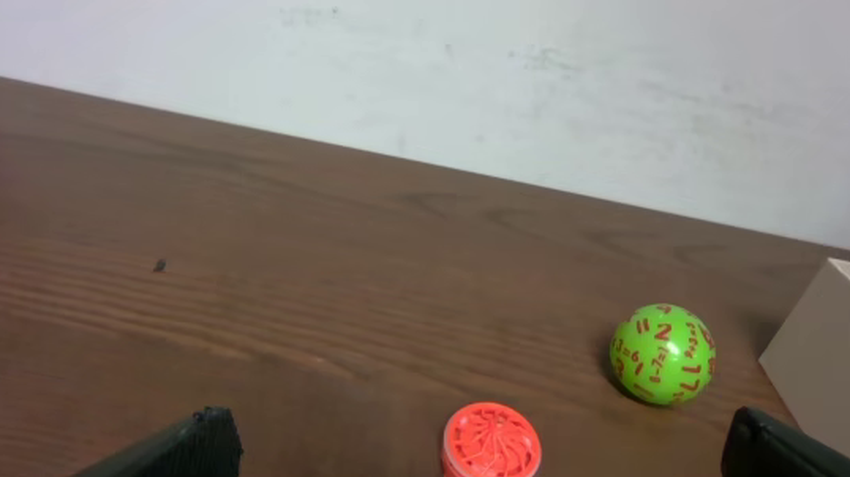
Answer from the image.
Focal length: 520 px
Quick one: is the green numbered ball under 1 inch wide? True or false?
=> false
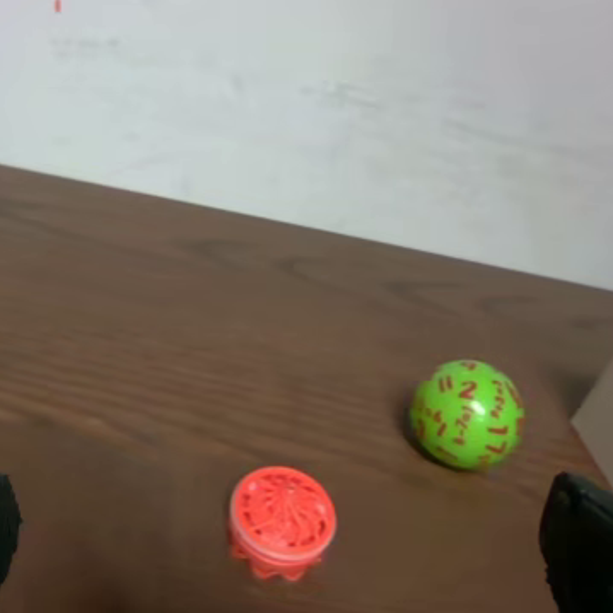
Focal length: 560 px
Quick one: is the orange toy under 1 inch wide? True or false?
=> false
